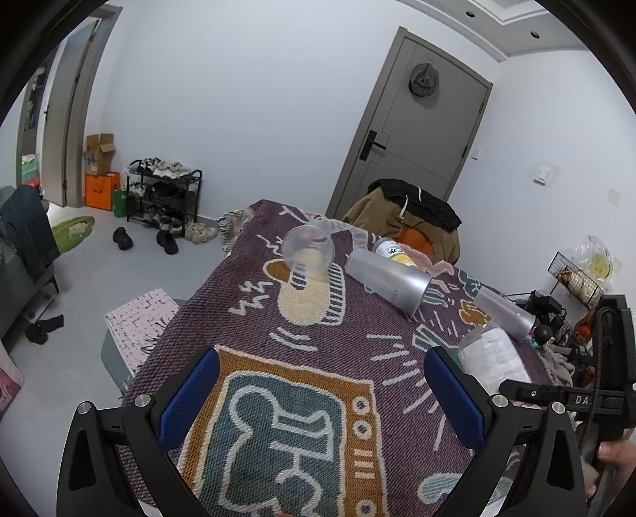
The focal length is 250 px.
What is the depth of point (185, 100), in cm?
128.0
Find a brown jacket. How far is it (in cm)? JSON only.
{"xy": [374, 214], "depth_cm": 111.2}
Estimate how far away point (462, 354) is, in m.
0.225
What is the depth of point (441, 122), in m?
1.405
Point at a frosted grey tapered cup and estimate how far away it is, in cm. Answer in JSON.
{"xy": [400, 284], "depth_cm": 38.9}
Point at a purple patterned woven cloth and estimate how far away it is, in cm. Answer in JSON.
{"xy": [321, 415], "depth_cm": 21.5}
